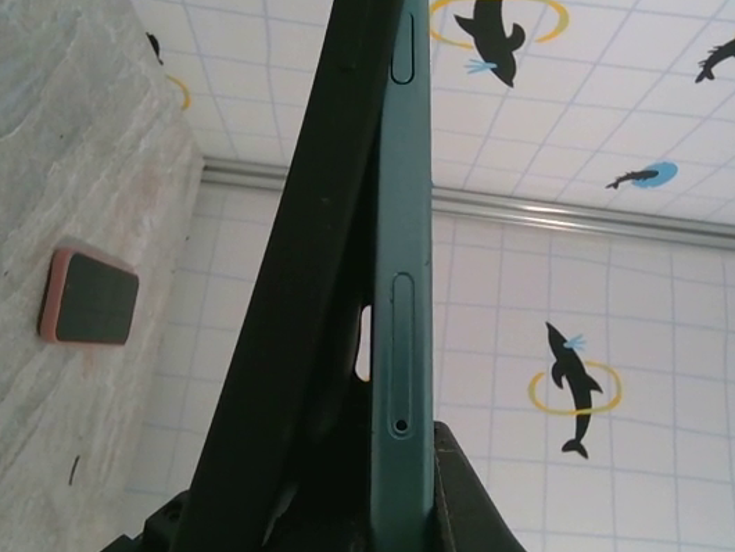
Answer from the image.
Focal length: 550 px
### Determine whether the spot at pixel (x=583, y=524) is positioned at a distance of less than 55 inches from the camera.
yes

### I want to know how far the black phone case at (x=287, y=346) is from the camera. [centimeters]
approximately 7.2 centimeters

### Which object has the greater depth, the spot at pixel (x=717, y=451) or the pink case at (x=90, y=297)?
the spot at pixel (x=717, y=451)

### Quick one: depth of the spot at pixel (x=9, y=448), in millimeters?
approximately 399 millimeters

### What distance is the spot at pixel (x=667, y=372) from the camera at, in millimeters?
approximately 774 millimeters

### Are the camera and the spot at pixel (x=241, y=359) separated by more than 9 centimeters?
no

